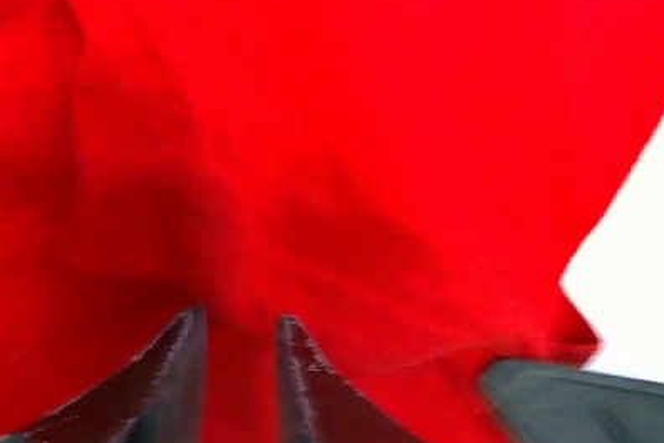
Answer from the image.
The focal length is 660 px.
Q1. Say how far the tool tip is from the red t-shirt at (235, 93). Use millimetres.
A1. approx. 54 mm

